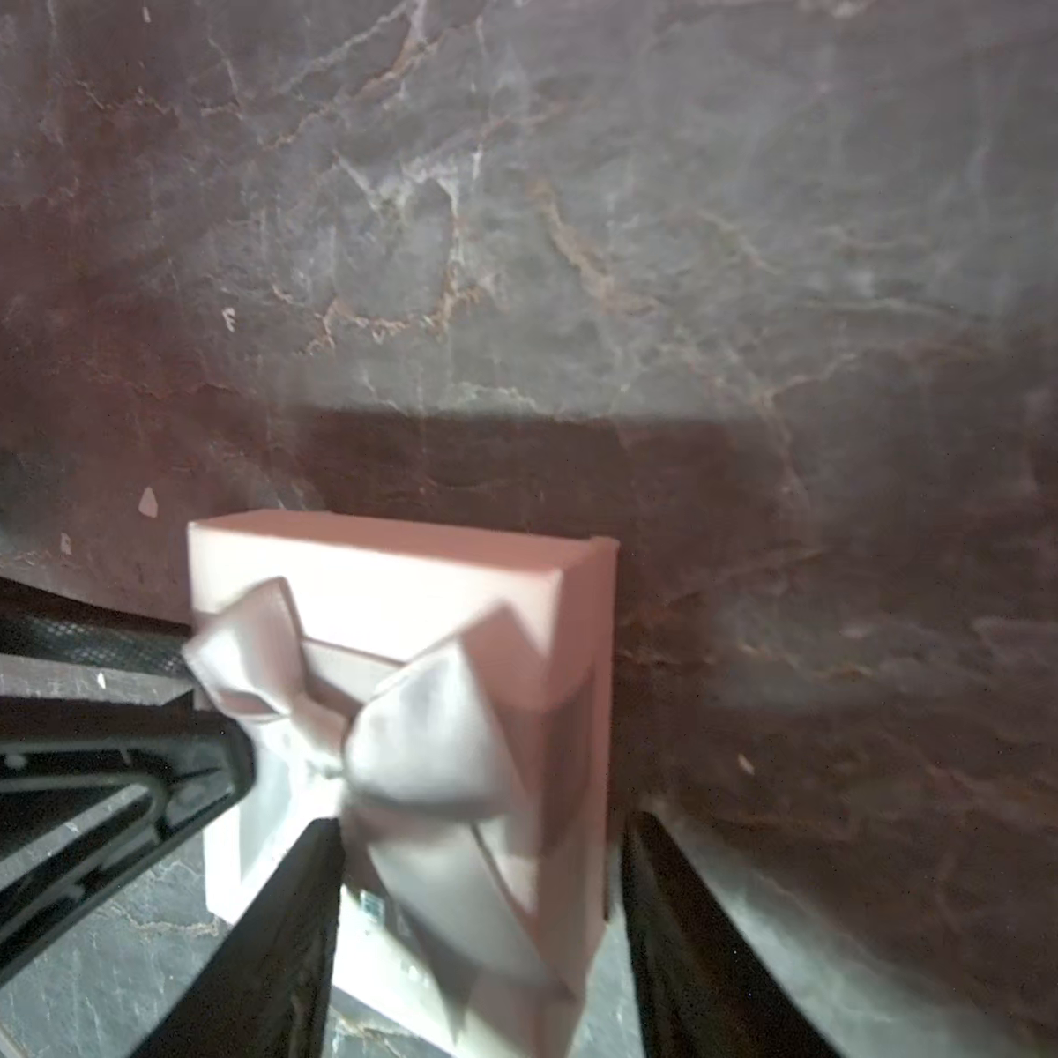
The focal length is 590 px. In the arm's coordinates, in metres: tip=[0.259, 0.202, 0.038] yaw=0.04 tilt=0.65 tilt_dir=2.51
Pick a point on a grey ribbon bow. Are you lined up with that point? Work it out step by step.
Grey ribbon bow: pixel (415, 733)
Going straight down, the gripper lands at: (476, 856)
Error right in the image ≈ -0.002 m
Error up in the image ≈ 0.024 m
Image right, in the arm's axes = (cos(yaw), sin(yaw)) = (cos(0.04), sin(0.04)) = (0.999, 0.040)
Image up, in the arm's axes = (-sin(yaw), cos(yaw)) = (-0.040, 0.999)
Move = error right * image right + error up * image up = -0.002 * (0.999, 0.040) + 0.024 * (-0.040, 0.999) = (-0.003, 0.024) m
Target = tip + move = (0.259, 0.202) + (-0.003, 0.024) = (0.256, 0.226) m
Distance to move = sqrt((-0.003)^2 + 0.024^2) = 0.024 m
Lined up (within 0.02 m)? 0.024 >= 0.02, so no
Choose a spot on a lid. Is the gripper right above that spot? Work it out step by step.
Lid: pixel (398, 567)
Going straight down, the gripper lands at: (476, 856)
Error right in the image ≈ -0.007 m
Error up in the image ≈ 0.045 m
Image right, in the arm's axes = (cos(yaw), sin(yaw)) = (cos(0.04), sin(0.04)) = (0.999, 0.040)
Image up, in the arm's axes = (-sin(yaw), cos(yaw)) = (-0.040, 0.999)
Move = error right * image right + error up * image up = -0.007 * (0.999, 0.040) + 0.045 * (-0.040, 0.999) = (-0.009, 0.045) m
Target = tip + move = (0.259, 0.202) + (-0.009, 0.045) = (0.250, 0.247) m
Distance to move = sqrt((-0.009)^2 + 0.045^2) = 0.046 m
Lined up (within 0.02 m)? 0.046 >= 0.02, so no
